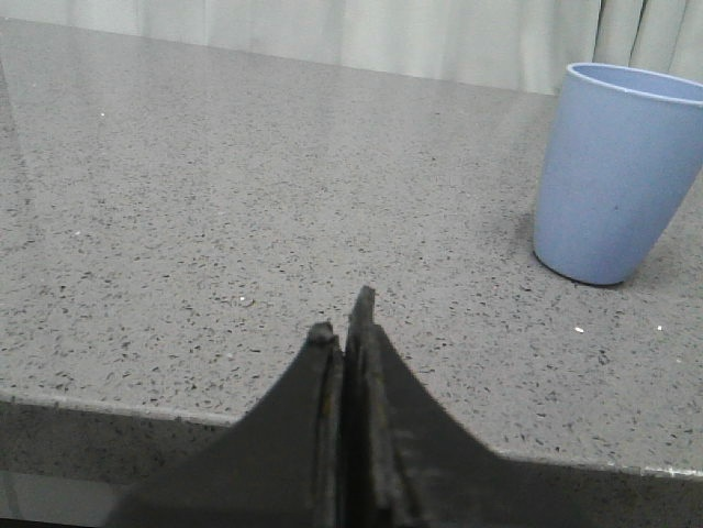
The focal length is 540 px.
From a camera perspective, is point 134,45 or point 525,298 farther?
point 134,45

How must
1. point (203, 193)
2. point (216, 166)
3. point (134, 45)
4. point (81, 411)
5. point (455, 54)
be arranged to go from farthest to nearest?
1. point (455, 54)
2. point (134, 45)
3. point (216, 166)
4. point (203, 193)
5. point (81, 411)

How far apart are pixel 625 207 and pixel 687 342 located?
0.072m

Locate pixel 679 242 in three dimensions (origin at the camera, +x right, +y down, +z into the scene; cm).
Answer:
(22.2, 0.2, 36.9)

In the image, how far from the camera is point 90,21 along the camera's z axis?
737 millimetres

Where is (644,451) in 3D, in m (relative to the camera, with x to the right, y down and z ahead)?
(0.106, 0.077, 0.198)

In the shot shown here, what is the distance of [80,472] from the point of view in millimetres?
194

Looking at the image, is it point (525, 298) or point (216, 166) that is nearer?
point (525, 298)

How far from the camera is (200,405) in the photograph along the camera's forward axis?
19.0 cm

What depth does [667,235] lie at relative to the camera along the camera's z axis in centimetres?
37.5

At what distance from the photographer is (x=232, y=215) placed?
1.045 feet

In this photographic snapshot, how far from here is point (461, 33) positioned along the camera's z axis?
72.8cm

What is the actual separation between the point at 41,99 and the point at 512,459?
18.15 inches

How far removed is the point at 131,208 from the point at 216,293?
9.8 cm

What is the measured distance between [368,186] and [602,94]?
17.2 centimetres

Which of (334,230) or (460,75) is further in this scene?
(460,75)

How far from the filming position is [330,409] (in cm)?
9.1

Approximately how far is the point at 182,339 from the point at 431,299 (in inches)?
4.66

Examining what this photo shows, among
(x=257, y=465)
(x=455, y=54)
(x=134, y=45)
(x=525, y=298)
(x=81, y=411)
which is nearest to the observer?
(x=257, y=465)

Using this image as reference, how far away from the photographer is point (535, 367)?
23.1 cm

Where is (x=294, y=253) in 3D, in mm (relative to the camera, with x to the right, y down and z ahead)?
(-31, 8, 288)

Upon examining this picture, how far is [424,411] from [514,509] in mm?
24

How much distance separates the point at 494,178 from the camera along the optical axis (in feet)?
1.416
